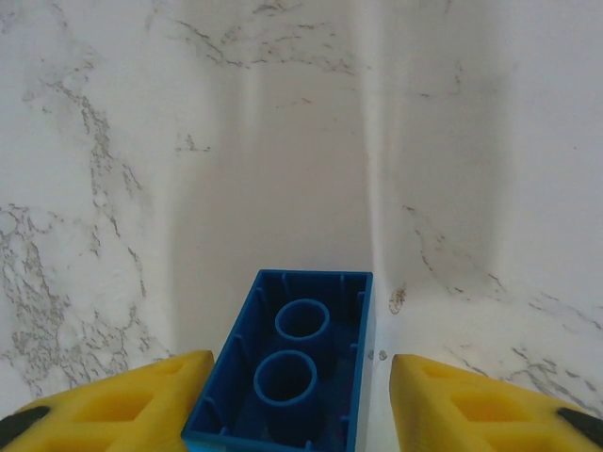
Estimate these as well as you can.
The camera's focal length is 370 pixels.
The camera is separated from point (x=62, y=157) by 15.6 cm.
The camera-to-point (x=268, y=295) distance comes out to 10.2 cm.
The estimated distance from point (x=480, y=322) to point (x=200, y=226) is 9.3 cm.
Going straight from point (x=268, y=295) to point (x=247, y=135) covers 6.2 cm.
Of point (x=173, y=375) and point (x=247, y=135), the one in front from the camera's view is point (x=173, y=375).
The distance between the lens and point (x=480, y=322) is 10.0 cm.
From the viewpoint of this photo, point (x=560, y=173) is 10.3 cm away.
